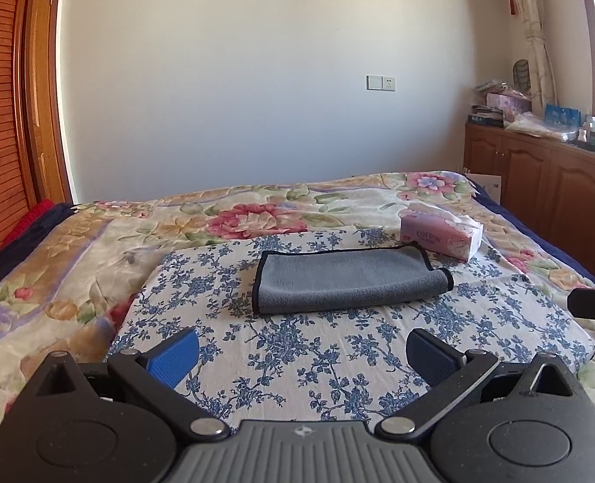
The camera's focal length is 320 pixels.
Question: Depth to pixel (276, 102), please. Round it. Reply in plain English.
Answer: The distance between the lens and pixel (276, 102) is 163 cm.

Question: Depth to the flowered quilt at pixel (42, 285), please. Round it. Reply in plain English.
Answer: The distance between the lens and the flowered quilt at pixel (42, 285) is 51 cm.

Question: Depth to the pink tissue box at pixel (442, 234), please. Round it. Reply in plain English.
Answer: The distance between the lens and the pink tissue box at pixel (442, 234) is 56 cm.

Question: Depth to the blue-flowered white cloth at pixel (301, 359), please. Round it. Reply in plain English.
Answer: The distance between the lens and the blue-flowered white cloth at pixel (301, 359) is 35 cm.

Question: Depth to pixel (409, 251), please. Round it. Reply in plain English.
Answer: The distance between the lens and pixel (409, 251) is 57 cm.

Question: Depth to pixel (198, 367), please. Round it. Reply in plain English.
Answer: The distance between the lens and pixel (198, 367) is 34 cm.

